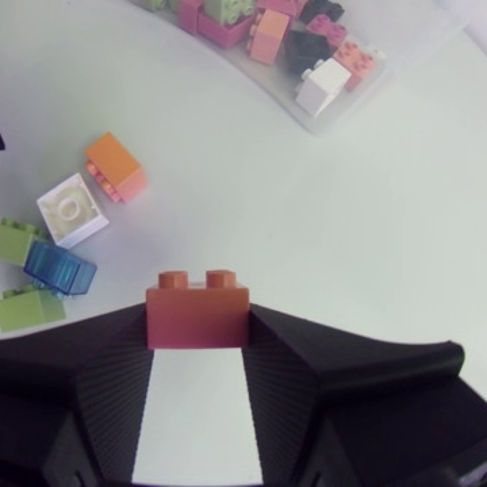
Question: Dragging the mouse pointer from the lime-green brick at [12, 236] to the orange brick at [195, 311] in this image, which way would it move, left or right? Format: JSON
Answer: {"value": "right"}

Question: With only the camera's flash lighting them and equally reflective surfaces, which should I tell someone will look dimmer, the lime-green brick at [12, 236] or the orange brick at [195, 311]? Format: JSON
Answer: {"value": "the lime-green brick"}

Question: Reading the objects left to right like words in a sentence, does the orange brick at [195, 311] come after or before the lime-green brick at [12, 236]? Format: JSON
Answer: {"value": "after"}

